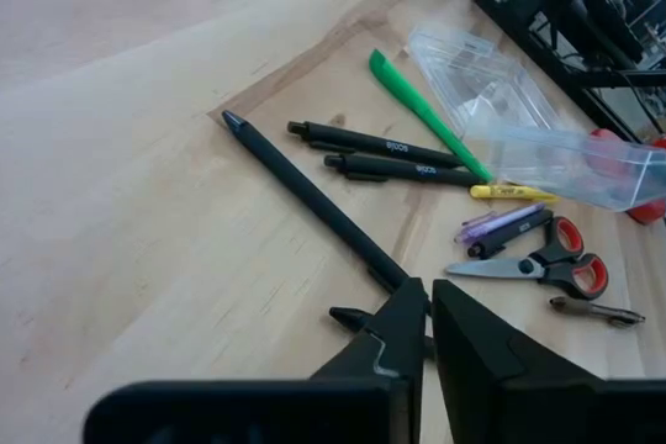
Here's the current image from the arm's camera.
Prompt: If this photo were flipped upside down, would the purple pen seen at 471,232 appear above the black pen seen at 334,139?
Response: yes

Prompt: The arm nudges the black pen seen at 334,139 directly toward the purple pen seen at 471,232. In which image direction does the black pen seen at 334,139 move, right or left?
Response: right

Prompt: Suppose a hand presses on the camera-view right side of the purple pen seen at 471,232 and shoves it sideways; will the purple pen seen at 471,232 go toward the gripper or away from the gripper?
Response: toward the gripper

